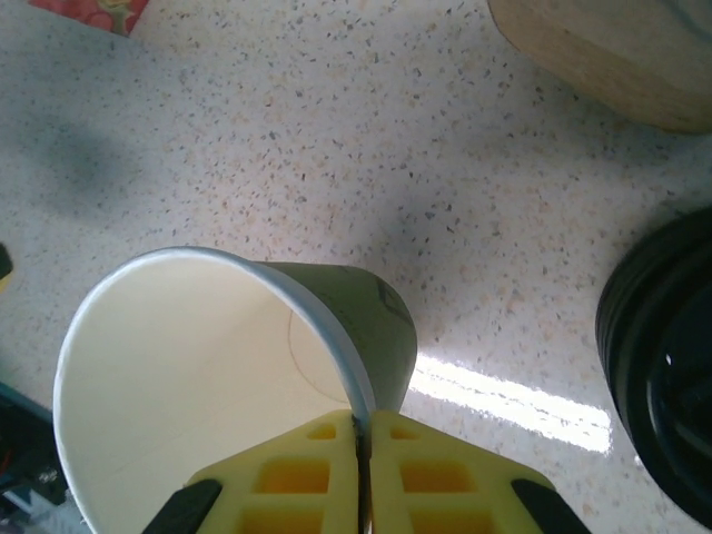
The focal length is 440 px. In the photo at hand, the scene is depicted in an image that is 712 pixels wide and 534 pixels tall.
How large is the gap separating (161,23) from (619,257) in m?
0.28

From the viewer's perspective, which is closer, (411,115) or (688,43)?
(688,43)

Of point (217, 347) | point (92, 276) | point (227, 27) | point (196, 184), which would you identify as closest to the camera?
point (217, 347)

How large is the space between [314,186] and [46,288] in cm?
26.8

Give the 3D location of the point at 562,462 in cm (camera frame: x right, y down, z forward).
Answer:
(9.5, 8.8, 20.0)

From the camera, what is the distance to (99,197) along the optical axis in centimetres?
30.5

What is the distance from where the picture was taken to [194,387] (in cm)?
14.6

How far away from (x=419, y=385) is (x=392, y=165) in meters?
0.11

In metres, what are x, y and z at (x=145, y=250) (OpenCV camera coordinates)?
(-0.144, -0.014, 0.294)

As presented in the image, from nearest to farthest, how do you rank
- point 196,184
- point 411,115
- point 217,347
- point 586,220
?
point 217,347 → point 586,220 → point 411,115 → point 196,184

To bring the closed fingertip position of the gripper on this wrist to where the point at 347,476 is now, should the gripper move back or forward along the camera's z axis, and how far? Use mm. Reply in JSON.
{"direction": "back", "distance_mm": 29}

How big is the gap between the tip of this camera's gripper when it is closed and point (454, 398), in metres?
0.14

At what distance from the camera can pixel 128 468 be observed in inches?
4.84

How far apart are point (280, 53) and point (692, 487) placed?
0.24 m

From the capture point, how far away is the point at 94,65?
0.936ft

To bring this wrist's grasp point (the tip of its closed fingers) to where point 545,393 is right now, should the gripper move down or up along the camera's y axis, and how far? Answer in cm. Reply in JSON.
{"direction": "down", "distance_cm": 2.1}

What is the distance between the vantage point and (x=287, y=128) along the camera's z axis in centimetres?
23.2

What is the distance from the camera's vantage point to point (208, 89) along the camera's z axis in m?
0.25

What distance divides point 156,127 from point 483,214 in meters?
0.21

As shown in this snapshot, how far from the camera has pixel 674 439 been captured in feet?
0.43

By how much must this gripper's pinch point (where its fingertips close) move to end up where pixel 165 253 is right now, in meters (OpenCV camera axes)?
(-0.044, -0.039, 0.004)

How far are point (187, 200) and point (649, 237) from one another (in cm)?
24.3

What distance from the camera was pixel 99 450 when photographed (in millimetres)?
118

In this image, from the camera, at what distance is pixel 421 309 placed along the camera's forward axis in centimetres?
21.7

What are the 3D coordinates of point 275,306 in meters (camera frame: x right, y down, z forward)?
(-0.033, 0.014, 0.175)

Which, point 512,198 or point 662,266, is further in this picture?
point 512,198

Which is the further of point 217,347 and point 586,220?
point 586,220
